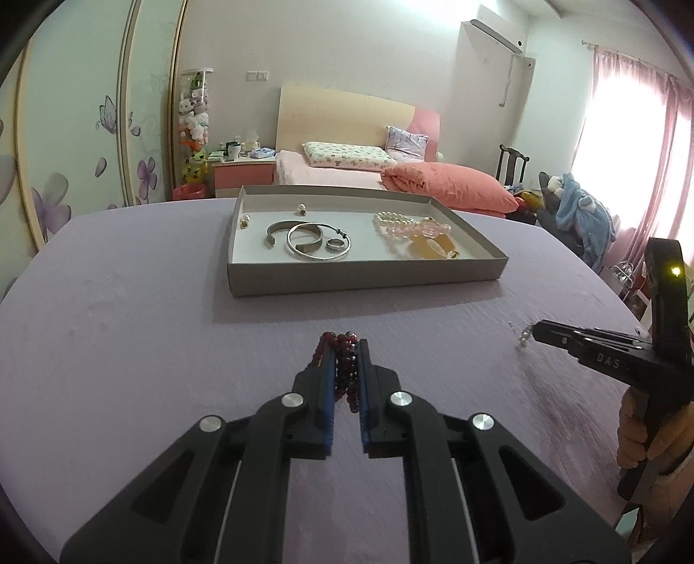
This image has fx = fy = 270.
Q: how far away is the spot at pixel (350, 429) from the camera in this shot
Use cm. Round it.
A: About 15cm from the camera.
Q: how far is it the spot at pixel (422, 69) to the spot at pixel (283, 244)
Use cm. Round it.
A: Estimated: 256cm.
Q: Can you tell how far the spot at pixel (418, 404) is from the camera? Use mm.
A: Somewhere near 68mm.
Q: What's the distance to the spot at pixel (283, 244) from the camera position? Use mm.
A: 303mm.
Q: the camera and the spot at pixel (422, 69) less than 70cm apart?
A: no
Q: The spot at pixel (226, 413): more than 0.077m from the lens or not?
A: yes
